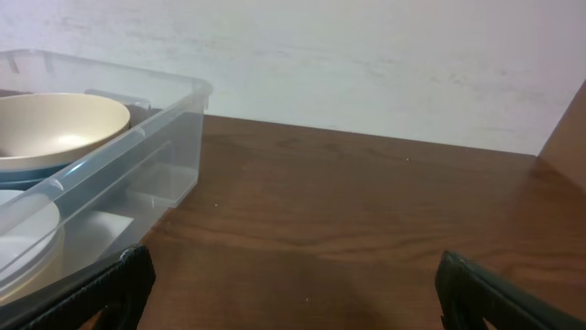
Tell me the along-axis distance from the gripper's tips to the white bowl near (56, 125). In centimetres, please. Digits only.
29.0
How far do the fingertips need to slide left or right to match up with the white bowl near (56, 125)? In centimetres, please. Digits only. Positive means right.
-30.3
Relative to my fingertips, how far to the side is the container near (113, 192)? In centimetres, please. Digits only. Positive means right.
-14.6
how much further does the gripper need to advance to be level with the container near (113, 192)
In centimetres, please. Digits only.
13.6
